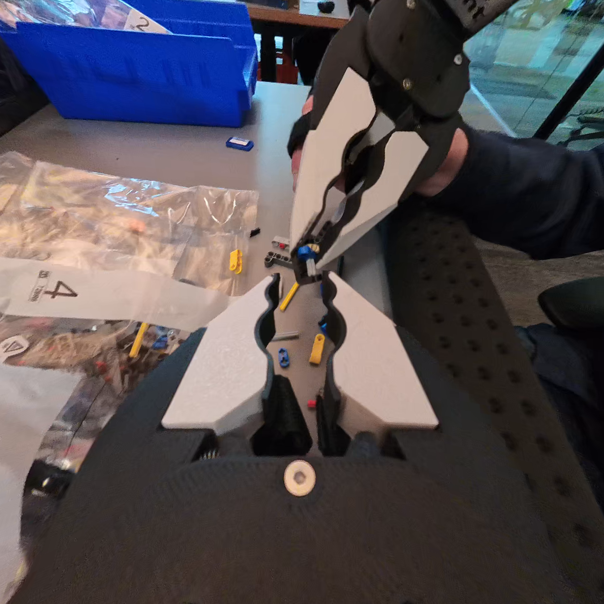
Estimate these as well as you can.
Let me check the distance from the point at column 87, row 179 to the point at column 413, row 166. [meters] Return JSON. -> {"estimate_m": 0.280}
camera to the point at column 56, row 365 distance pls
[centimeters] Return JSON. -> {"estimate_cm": 15.0}
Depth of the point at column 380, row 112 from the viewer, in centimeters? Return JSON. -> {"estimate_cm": 16.2}
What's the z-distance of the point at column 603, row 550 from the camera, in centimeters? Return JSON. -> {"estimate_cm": 13.3}
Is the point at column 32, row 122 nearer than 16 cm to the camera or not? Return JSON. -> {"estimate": false}
